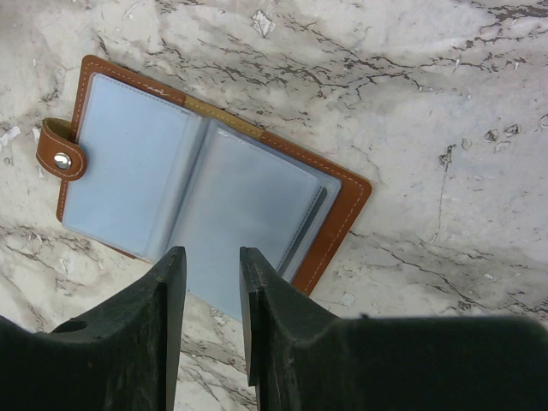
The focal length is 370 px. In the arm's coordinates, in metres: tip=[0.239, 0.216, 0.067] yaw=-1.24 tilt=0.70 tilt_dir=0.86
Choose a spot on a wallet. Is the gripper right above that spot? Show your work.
Wallet: at (196, 181)
Spot straight below the gripper: (247, 222)
Offset right in the picture ≈ -0.027 m
Offset up in the picture ≈ 0.019 m
Picture right, in the arm's axes = (cos(yaw), sin(yaw)) = (cos(-1.24), sin(-1.24)) = (0.325, -0.946)
Picture up, in the arm's axes = (-sin(yaw), cos(yaw)) = (0.946, 0.325)
Move = offset right × picture right + offset up × picture up = -0.027 × (0.325, -0.946) + 0.019 × (0.946, 0.325) = (0.009, 0.032) m
New position = tip + move = (0.239, 0.216) + (0.009, 0.032) = (0.248, 0.248) m
Length of the move = √(0.009² + 0.032²) = 0.033 m
Lined up (within 0.02 m)? 0.033 ≥ 0.02, so no
